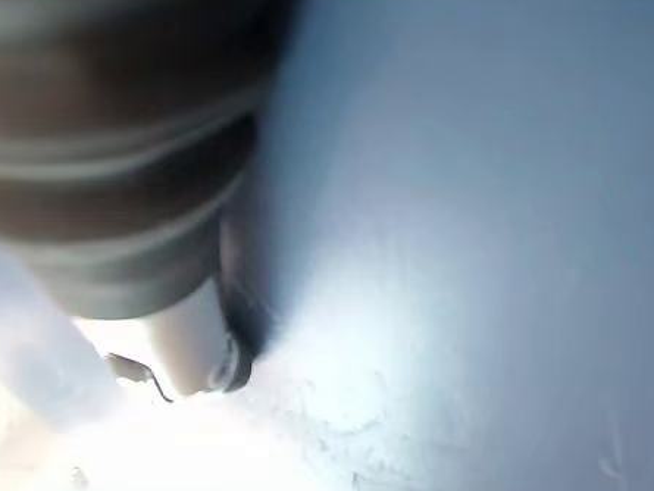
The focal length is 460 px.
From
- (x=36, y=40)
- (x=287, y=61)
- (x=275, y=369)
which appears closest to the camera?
(x=36, y=40)

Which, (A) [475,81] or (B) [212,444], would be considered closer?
(A) [475,81]

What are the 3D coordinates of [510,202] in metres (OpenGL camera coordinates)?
(0.027, 0.006, -0.071)

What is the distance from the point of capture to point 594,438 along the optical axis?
0.083 meters

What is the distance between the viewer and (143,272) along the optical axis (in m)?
0.074

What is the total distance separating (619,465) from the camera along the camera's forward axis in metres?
0.083

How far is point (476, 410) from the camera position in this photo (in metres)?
0.089

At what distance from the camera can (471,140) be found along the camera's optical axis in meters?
0.069

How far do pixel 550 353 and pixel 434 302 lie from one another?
20mm

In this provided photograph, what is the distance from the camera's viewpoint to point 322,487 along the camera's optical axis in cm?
11.9

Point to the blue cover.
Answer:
(507, 210)

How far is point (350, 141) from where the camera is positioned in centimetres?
7.5

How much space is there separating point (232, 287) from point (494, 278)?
0.052m

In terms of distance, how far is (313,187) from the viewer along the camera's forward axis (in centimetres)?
8.1

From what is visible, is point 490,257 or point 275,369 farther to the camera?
point 275,369

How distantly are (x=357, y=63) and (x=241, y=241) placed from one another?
3.9 centimetres

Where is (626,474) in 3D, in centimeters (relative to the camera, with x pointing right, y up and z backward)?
(5.3, -4.1, -8.3)
